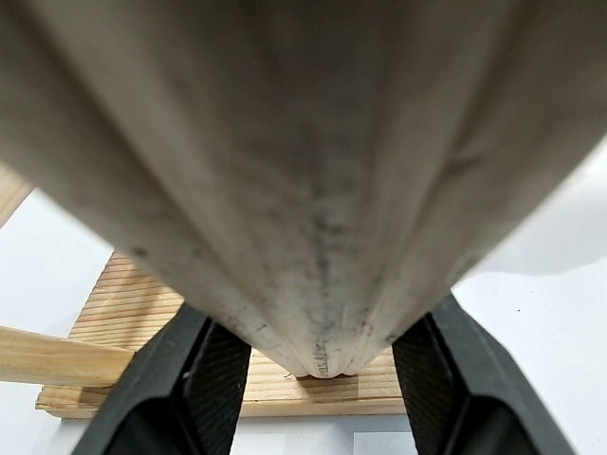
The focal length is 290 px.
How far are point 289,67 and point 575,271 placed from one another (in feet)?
0.785

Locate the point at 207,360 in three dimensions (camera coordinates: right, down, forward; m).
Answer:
(-0.022, 0.025, 0.061)

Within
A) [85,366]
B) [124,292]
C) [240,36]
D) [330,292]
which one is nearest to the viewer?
[240,36]

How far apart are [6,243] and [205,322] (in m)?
0.421

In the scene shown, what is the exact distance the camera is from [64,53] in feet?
0.091

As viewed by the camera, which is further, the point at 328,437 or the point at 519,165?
the point at 328,437

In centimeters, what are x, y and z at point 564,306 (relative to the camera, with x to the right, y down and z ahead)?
(15.5, 3.7, 17.5)

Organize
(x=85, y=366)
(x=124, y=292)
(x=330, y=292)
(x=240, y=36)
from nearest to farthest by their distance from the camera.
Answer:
(x=240, y=36)
(x=330, y=292)
(x=85, y=366)
(x=124, y=292)

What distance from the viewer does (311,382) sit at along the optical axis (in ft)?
0.446

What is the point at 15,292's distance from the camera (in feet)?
0.906

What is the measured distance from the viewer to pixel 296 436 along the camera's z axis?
0.510 feet

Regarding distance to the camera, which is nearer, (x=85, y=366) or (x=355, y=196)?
(x=355, y=196)

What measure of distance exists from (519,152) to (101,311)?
0.792ft

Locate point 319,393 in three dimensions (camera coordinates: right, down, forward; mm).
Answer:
(4, 68, 132)

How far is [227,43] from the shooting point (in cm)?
2.7

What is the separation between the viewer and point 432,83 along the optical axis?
29 mm

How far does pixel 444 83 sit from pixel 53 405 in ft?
0.782

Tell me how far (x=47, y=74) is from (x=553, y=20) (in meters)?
0.049

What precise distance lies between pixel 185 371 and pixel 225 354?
0.040 feet

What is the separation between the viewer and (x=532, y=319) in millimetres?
174

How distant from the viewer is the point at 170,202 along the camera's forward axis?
0.127 feet

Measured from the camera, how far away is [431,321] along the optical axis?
6.5 centimetres
